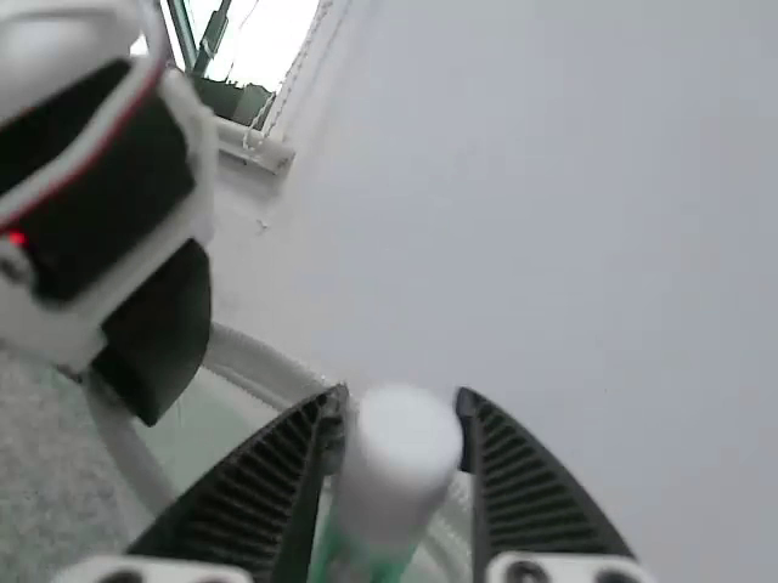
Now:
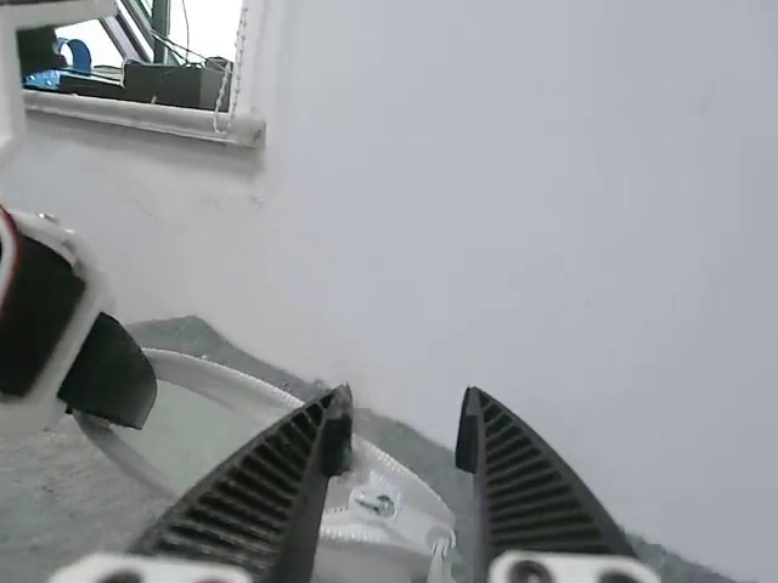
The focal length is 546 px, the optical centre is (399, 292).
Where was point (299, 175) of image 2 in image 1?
[316, 211]
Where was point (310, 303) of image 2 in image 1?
[289, 344]
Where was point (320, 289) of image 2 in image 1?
[304, 332]
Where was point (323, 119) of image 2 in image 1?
[357, 163]
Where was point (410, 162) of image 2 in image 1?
[436, 225]
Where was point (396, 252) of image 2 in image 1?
[398, 312]
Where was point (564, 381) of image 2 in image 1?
hidden
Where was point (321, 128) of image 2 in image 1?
[352, 171]
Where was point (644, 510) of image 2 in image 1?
out of view
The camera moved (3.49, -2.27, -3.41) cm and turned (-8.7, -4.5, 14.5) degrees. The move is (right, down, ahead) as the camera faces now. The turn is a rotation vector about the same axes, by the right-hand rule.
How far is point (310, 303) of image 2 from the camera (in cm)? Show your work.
In image 1: (289, 344)
Lens distortion: small
Without the rotation = (289, 344) rotated by (8.7, 4.5, -14.5) degrees = (339, 282)
Parallax in x = 339 − 310 = 29 px
Pixels from centre = 339 − 399 = -60 px
Depth = (focal length × move right − pixels from centre × move ahead) / parallax = (546 × 3.49 − (-60) × (-3.41)) / 29 = (1905.54 − 204.6) / 29 = 1700.94 / 29 = 58.7 cm
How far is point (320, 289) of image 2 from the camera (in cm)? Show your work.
In image 1: (304, 332)
Lens distortion: small
Without the rotation = (304, 332) rotated by (8.7, 4.5, -14.5) degrees = (350, 267)
Parallax in x = 350 − 320 = 30 px
Pixels from centre = 350 − 399 = -49 px
Depth = (focal length × move right − pixels from centre × move ahead) / parallax = (546 × 3.49 − (-49) × (-3.41)) / 30 = (1905.54 − 167.09) / 30 = 1738.45 / 30 = 57.9 cm
